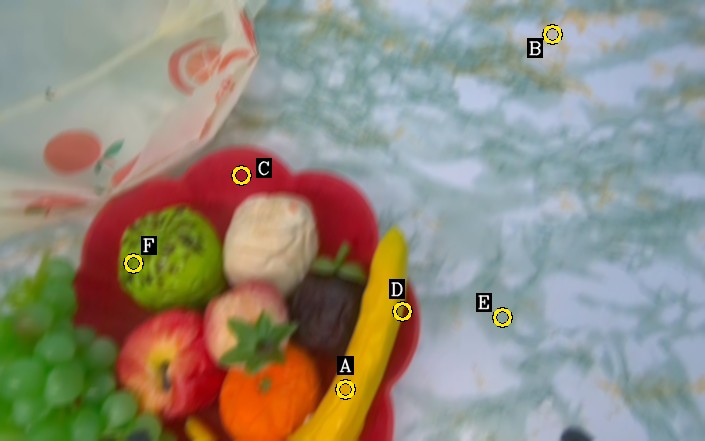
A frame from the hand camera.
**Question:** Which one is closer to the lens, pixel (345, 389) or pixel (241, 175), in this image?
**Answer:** pixel (345, 389)

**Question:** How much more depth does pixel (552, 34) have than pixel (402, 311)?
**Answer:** approx. 15.1 cm

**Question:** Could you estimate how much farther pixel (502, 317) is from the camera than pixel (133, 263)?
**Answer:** approx. 5.6 cm

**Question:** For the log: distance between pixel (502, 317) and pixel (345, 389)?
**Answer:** approx. 15.4 cm

